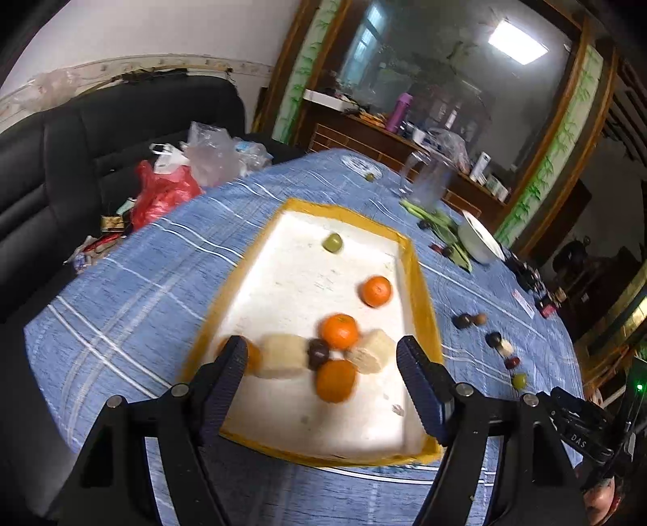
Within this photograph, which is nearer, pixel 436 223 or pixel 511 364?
pixel 511 364

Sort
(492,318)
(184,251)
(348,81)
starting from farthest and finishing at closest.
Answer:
1. (348,81)
2. (492,318)
3. (184,251)

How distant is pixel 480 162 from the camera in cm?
95.1

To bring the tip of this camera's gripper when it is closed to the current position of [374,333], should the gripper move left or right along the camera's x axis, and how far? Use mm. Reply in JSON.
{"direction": "right", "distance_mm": 47}

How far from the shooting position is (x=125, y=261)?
19.0 centimetres

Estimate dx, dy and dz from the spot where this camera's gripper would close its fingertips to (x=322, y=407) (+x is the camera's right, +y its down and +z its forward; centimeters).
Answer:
(0.0, 7.3, 4.7)

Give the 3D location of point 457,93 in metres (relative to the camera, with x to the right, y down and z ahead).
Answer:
(0.704, -0.935, 0.902)

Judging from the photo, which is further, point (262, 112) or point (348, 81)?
point (262, 112)

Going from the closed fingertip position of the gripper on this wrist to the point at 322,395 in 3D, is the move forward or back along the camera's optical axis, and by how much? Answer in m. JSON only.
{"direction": "forward", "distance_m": 0.041}

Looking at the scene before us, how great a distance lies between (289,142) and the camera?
133.7 centimetres

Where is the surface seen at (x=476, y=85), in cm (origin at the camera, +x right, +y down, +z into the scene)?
(80.5, -97.0, 82.4)

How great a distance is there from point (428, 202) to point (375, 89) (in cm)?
103.0

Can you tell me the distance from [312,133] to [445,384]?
1.403 metres

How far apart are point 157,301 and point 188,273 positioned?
1.73 inches

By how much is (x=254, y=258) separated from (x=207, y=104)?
1052 millimetres

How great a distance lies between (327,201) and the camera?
1.358ft

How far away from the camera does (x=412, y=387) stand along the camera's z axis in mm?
87

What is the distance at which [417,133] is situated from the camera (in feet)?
3.546

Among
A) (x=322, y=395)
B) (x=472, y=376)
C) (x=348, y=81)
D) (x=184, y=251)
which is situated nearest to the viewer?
(x=322, y=395)

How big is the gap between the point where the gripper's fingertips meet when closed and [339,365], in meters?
0.060

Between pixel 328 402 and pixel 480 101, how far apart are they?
1.464 metres

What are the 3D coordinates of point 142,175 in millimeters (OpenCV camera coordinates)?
(-450, -241, 466)

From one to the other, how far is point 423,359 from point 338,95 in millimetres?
1464

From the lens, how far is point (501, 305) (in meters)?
0.397

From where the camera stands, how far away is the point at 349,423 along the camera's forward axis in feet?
0.569

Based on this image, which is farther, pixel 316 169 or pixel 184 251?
pixel 316 169

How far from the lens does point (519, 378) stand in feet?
0.835
